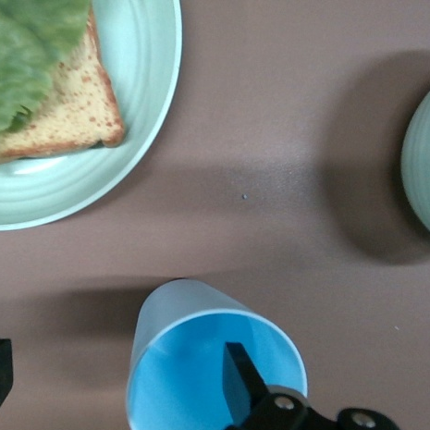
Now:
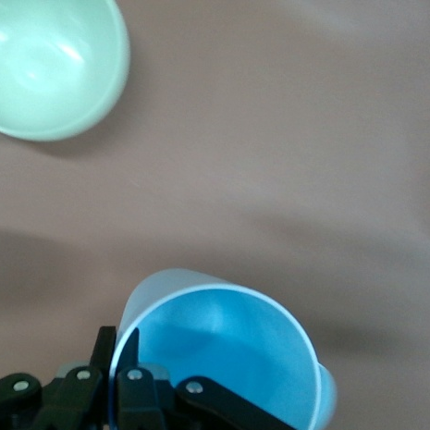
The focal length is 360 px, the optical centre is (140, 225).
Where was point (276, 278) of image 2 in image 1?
out of view
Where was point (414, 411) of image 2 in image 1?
out of view
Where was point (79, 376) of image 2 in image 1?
on the gripper
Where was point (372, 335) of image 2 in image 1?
out of view
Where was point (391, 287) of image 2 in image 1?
out of view
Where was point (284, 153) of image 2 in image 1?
out of view
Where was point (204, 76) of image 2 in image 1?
out of view
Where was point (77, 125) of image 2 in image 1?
out of view
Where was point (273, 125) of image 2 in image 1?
out of view
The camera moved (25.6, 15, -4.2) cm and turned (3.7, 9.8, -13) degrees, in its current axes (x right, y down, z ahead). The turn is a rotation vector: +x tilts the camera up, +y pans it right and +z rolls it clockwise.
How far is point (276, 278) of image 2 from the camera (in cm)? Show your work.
Match in image 1: out of view, so can't triangulate
Depth by eye ≈ 37.7 cm
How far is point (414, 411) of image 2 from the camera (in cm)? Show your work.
Match in image 1: out of view, so can't triangulate
Depth by eye ≈ 43.8 cm
